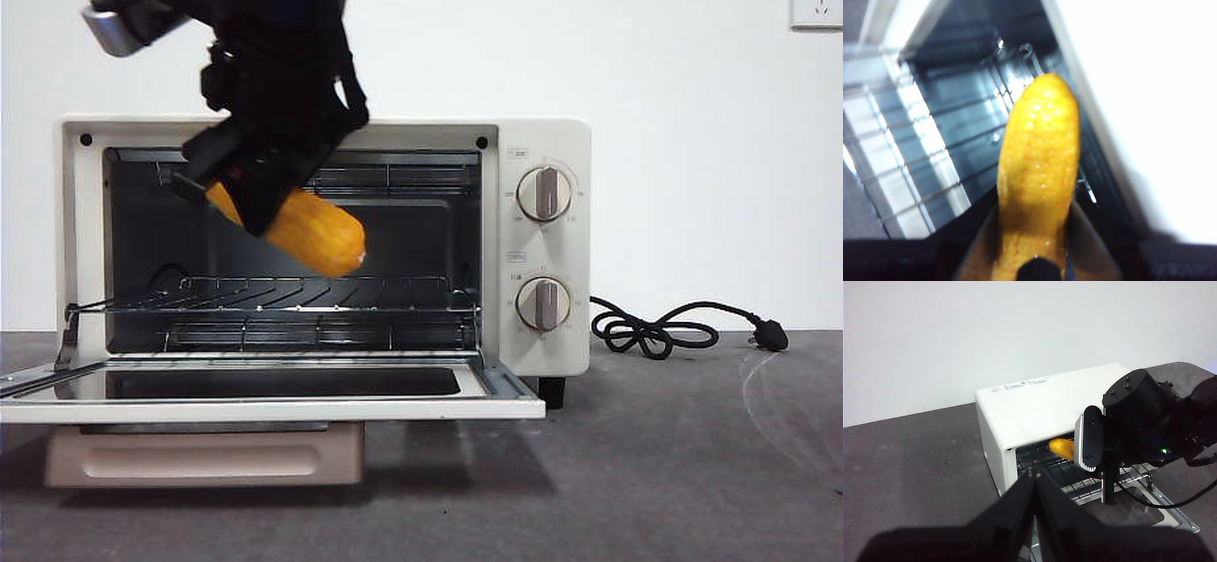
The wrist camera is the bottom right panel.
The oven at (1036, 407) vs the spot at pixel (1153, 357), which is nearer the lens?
the oven at (1036, 407)
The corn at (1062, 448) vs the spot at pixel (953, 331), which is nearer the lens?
the corn at (1062, 448)
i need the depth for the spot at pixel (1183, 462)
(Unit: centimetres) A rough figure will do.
65 centimetres
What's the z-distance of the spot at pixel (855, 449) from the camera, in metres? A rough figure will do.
0.71 metres
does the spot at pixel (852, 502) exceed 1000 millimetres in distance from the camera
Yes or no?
no
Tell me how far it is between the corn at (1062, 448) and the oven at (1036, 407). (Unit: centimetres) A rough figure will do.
15 centimetres
